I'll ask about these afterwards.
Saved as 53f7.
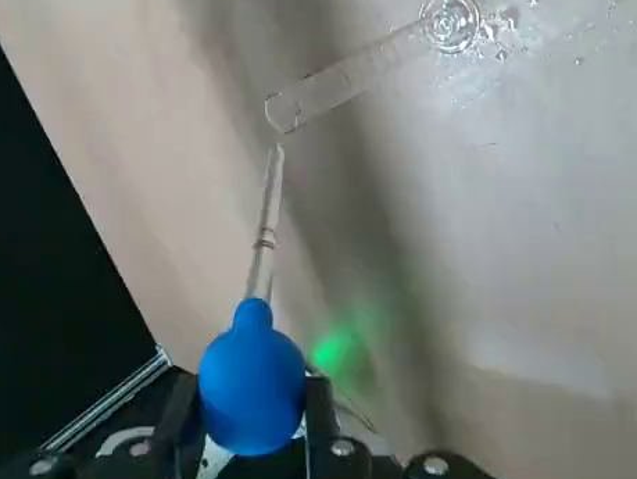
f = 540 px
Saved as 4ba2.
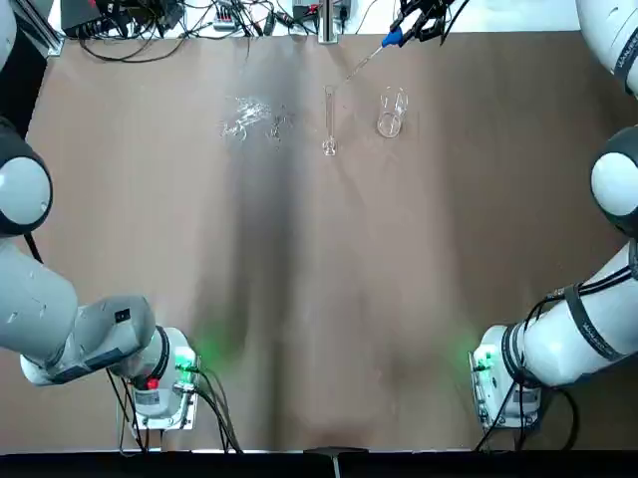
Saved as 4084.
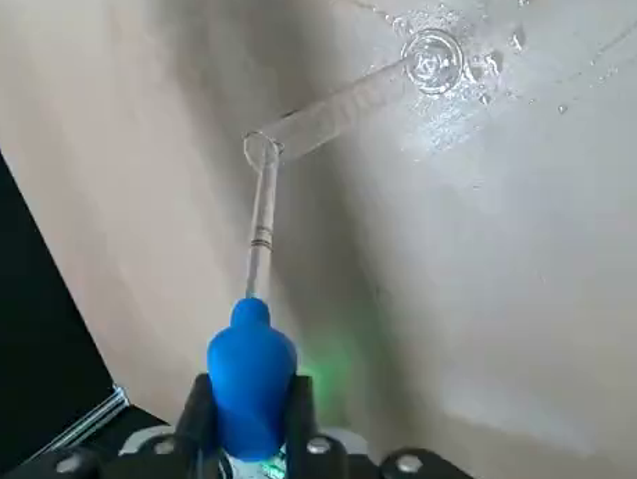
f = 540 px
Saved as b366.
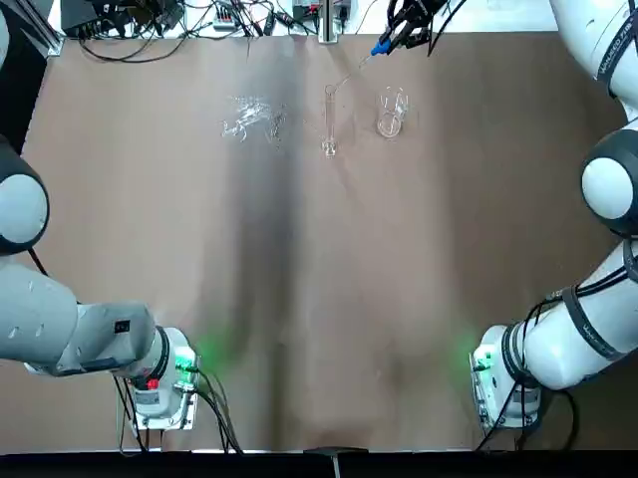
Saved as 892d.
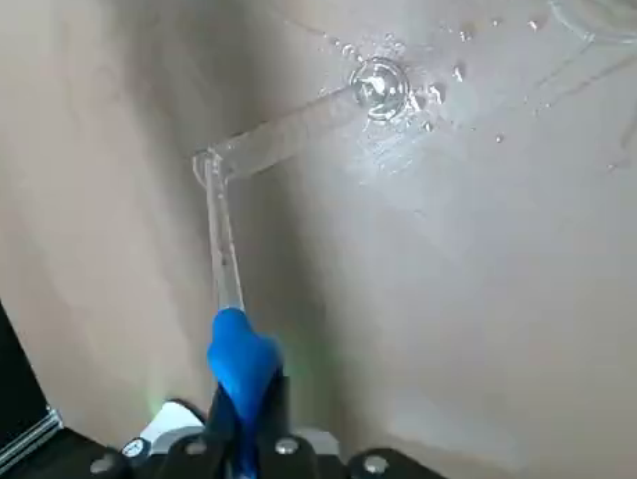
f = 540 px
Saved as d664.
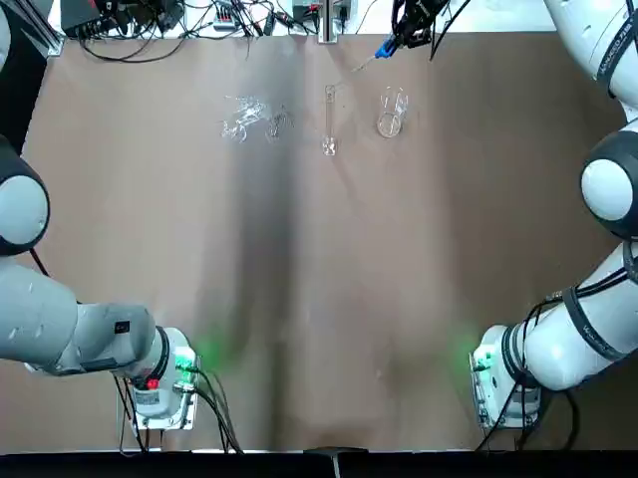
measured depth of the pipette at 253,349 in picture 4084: 14.2 centimeters
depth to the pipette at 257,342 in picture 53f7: 14.5 centimeters
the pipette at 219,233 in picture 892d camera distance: 24.4 centimeters
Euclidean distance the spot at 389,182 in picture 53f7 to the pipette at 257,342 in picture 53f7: 54.3 centimeters
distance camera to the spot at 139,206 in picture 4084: 97.5 centimeters
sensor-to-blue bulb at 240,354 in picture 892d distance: 14.2 centimeters
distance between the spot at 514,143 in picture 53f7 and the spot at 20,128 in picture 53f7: 126.6 centimeters
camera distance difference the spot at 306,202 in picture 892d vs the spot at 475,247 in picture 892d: 9.5 centimeters
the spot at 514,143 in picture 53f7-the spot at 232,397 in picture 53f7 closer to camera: the spot at 232,397 in picture 53f7
